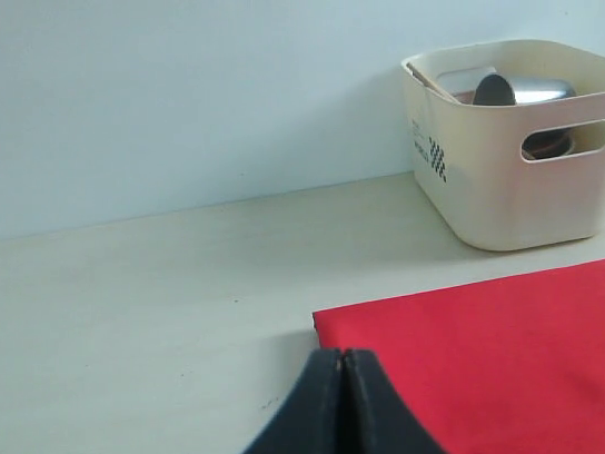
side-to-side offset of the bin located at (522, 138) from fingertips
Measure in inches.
About 5.8in right.
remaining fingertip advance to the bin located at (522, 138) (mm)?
It's 353mm.
